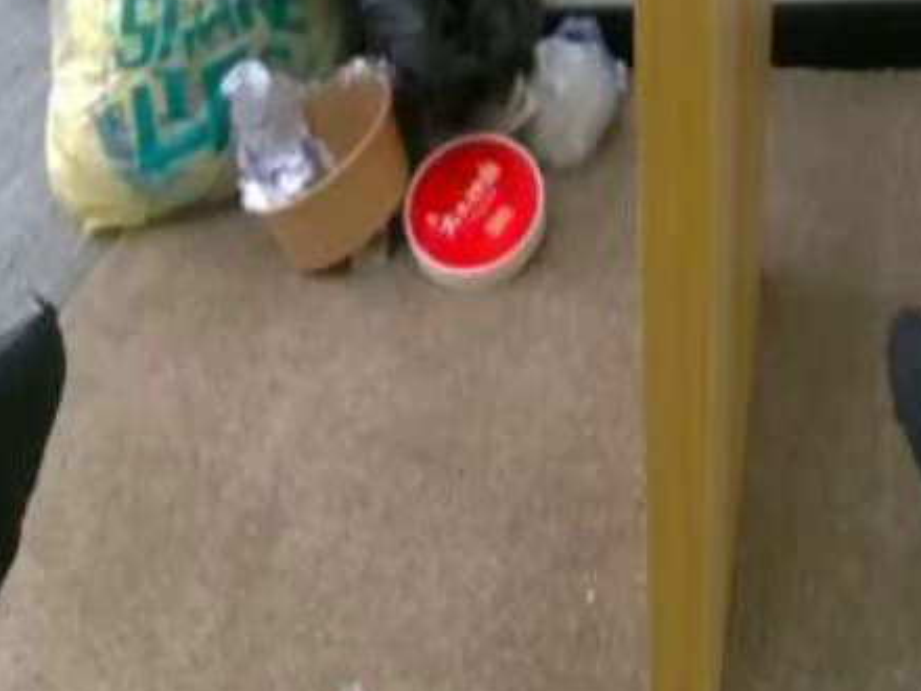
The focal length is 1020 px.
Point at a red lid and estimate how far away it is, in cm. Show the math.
Position in the image: (474, 208)
Edges: (405, 209), (545, 209)
Size in pixels = 545 - 405 = 140 px
Real size ~ 11.6 cm
Depth = focal length * real size / size in pixels = 1020 * 11.6 / 140 = 84.5 cm
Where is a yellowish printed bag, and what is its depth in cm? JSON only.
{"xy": [158, 70], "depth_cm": 89.5}
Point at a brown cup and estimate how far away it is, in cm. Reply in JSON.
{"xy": [340, 181], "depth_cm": 82.0}
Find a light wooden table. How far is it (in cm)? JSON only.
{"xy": [702, 227], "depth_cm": 34.3}
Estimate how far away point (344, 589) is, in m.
0.63
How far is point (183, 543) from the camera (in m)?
0.68
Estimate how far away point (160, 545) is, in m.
0.69
